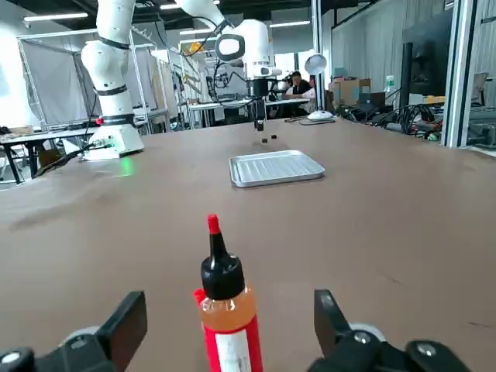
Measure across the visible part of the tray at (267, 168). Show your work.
Actual size ≈ 20.1 cm
Edges: (230, 173), (315, 162)
Size in the image = sqrt((315 - 230)^2 + (173 - 162)^2) = 86 px
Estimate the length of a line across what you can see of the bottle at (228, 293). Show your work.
Actual size ≈ 3.2 cm
Edges: (196, 299), (252, 290)
Size in the image = sqrt((252 - 196)^2 + (299 - 290)^2) = 57 px
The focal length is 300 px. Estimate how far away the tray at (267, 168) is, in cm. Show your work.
Distance from the camera = focal length * actual size / size in the image = 300 * 20.1 / 86 = 70.1 cm
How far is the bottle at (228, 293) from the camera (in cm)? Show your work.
Distance from the camera = focal length * actual size / size in the image = 300 * 3.2 / 57 = 16.8 cm
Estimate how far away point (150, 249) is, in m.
0.401
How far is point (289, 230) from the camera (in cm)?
41.4
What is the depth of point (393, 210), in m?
0.443
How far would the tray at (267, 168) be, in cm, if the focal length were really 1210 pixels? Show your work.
Distance from the camera = focal length * actual size / size in the image = 1210 * 20.1 / 86 = 282.8 cm
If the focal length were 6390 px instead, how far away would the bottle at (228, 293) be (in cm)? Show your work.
Distance from the camera = focal length * actual size / size in the image = 6390 * 3.2 / 57 = 358.7 cm
